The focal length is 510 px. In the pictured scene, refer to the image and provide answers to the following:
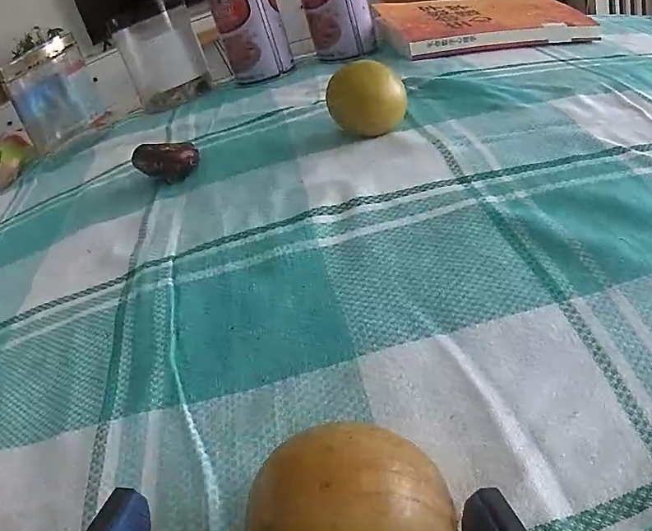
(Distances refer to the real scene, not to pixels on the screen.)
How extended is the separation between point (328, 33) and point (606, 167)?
1.069ft

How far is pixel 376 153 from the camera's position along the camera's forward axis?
0.29 metres

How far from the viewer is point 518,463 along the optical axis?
125mm

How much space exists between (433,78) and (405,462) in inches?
13.49

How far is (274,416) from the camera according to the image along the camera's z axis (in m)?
0.16

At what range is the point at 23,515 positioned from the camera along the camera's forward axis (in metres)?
0.14

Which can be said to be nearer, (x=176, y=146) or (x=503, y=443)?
(x=503, y=443)

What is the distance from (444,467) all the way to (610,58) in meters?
0.41

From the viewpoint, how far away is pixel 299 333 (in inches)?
7.32

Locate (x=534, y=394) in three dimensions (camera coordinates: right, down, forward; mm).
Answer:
(64, 37, 142)

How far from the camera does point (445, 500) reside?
0.10 m

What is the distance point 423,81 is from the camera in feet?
1.23

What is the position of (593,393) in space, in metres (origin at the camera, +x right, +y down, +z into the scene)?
(0.083, 0.036, 0.137)

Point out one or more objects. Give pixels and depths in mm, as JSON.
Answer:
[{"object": "yellow round fruit", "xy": [351, 524], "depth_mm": 87}]

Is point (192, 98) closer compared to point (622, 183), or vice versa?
point (622, 183)

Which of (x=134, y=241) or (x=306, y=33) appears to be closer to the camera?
(x=134, y=241)

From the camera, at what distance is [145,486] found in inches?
5.66
